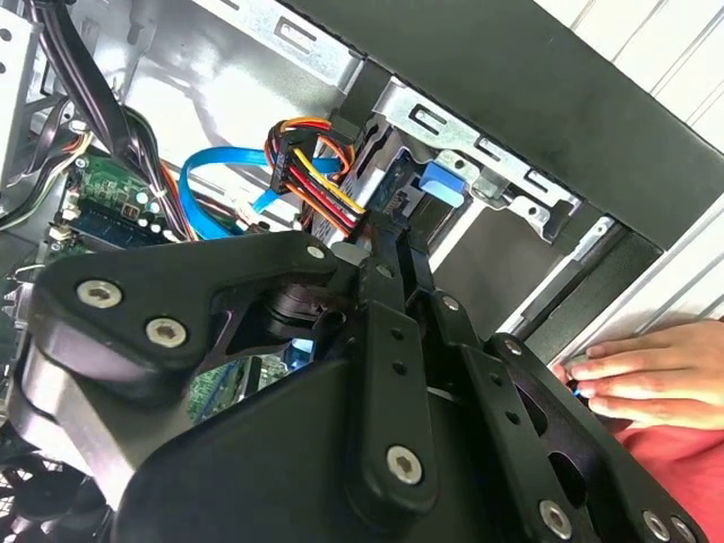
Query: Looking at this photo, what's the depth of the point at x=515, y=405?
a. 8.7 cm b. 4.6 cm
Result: a.
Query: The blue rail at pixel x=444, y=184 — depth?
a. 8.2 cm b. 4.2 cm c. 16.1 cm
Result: c.
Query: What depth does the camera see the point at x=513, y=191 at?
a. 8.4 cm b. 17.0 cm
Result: b.
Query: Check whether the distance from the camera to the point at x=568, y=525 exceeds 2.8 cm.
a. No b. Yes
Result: b.
